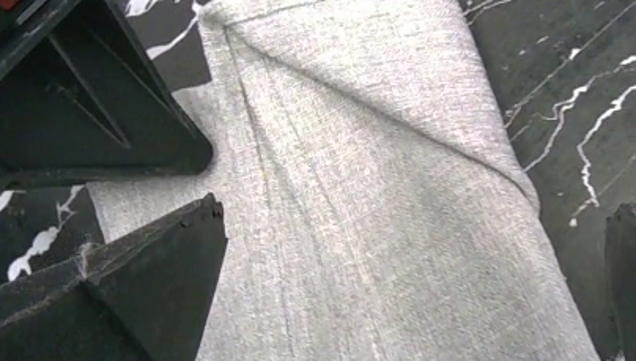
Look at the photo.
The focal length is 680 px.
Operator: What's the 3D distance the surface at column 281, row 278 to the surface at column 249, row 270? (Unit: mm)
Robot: 13 mm.
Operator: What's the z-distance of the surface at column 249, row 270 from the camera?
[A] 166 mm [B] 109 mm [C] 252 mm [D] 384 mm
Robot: [C] 252 mm
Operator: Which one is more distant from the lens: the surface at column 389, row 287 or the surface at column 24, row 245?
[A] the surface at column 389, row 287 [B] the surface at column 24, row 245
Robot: [B] the surface at column 24, row 245
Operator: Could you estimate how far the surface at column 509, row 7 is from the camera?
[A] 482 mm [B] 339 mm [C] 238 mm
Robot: [C] 238 mm
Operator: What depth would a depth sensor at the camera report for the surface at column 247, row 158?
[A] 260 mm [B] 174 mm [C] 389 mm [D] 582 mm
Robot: [A] 260 mm
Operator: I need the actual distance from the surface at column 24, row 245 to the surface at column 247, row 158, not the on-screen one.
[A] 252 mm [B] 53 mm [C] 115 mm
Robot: [C] 115 mm
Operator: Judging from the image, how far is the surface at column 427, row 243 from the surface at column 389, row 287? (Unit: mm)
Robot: 19 mm.
